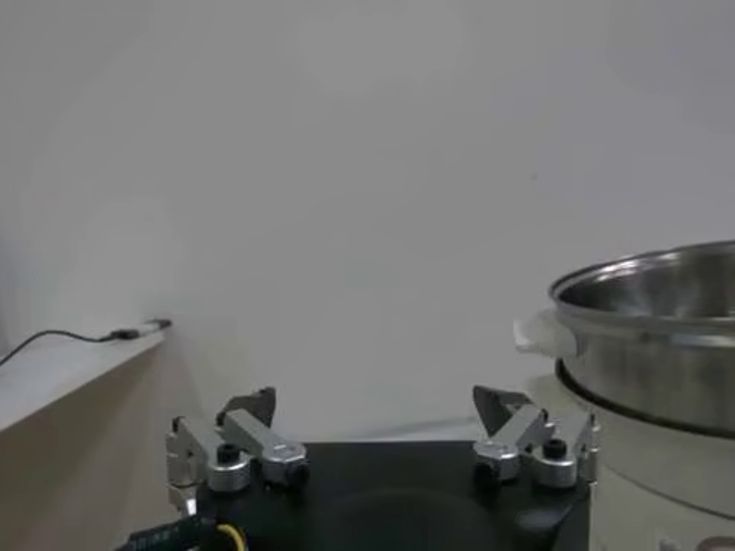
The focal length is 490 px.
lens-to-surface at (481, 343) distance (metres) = 0.69
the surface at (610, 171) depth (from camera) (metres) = 0.65
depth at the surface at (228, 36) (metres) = 0.67
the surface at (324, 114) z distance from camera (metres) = 0.67
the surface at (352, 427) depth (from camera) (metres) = 0.72
